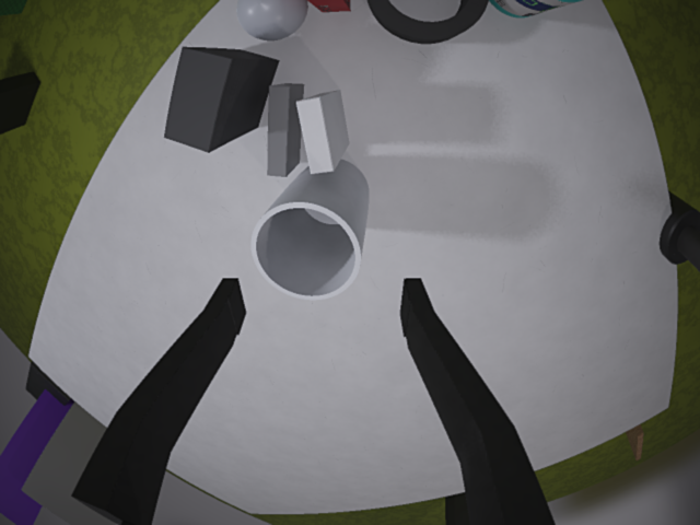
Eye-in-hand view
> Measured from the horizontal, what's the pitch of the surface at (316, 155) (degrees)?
approx. 0°
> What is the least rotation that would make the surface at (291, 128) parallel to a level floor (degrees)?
approx. 88°
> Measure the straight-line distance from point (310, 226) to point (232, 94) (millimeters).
approx. 173 millimeters
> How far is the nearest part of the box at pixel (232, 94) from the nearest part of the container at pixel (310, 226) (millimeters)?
approx. 68 millimeters
